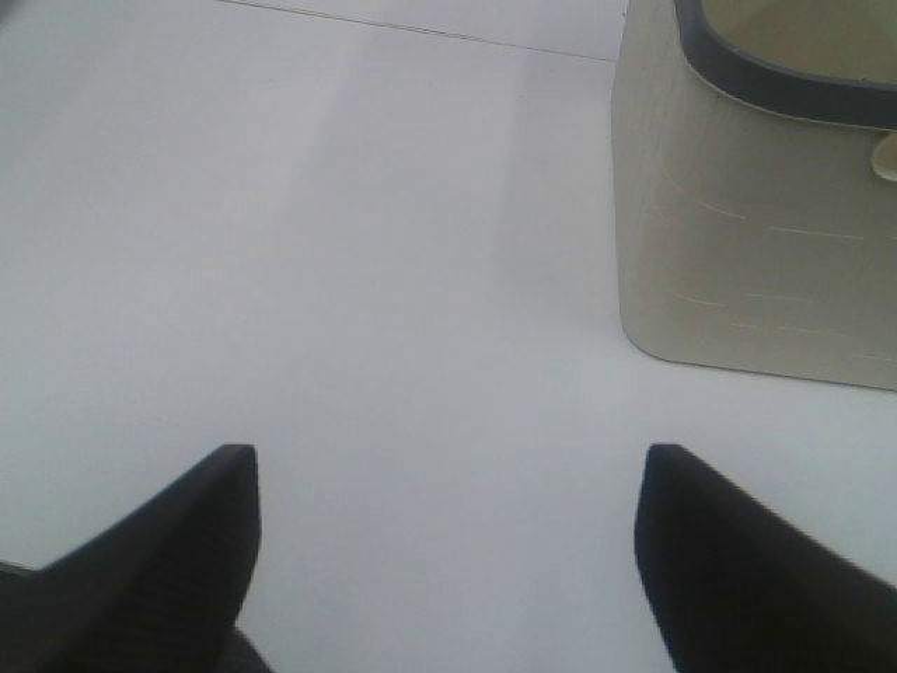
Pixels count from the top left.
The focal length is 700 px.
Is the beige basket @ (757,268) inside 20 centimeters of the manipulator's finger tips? No
